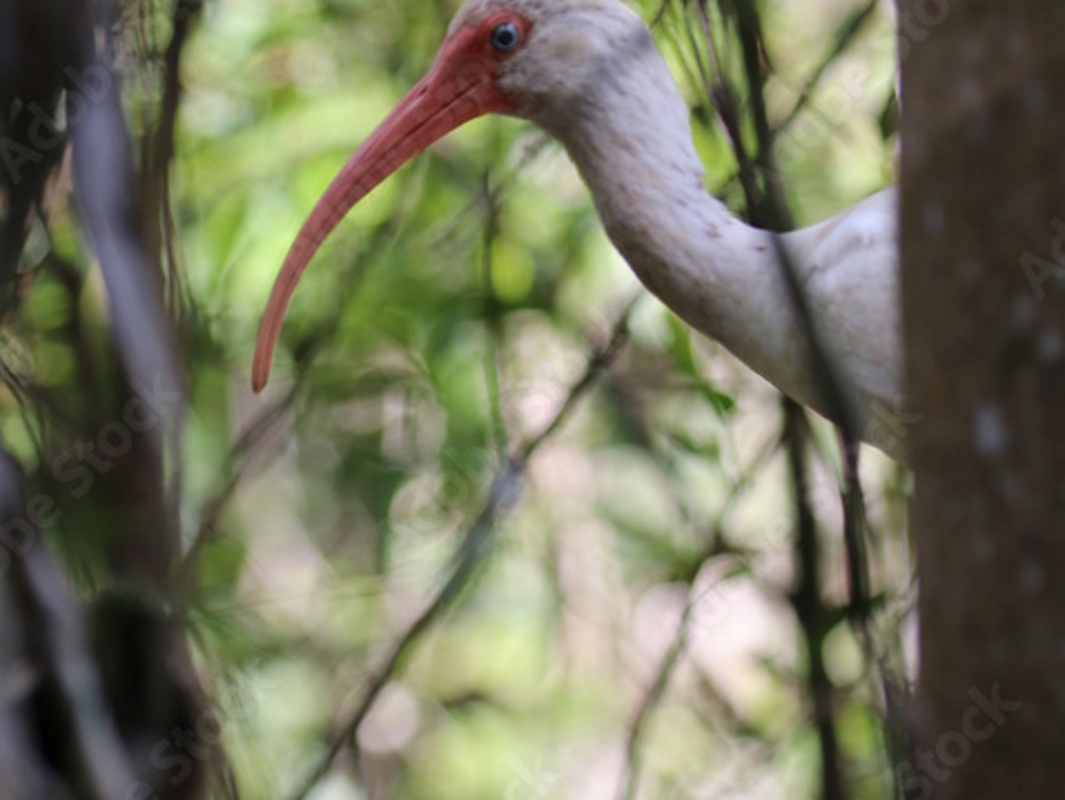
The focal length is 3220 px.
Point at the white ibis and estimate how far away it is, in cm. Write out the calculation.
Location: (645, 194)
Edges: (431, 70), (899, 346)
Apparent size = √((899 - 431)² + (346 - 70)²) = 543 px
Physical size ≈ 20.0 cm
Depth = focal length × physical size / apparent size = 3220 × 20.0 / 543 = 118.6 cm
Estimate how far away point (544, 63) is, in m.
1.235
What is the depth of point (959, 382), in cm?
74.8
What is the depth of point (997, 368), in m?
0.742
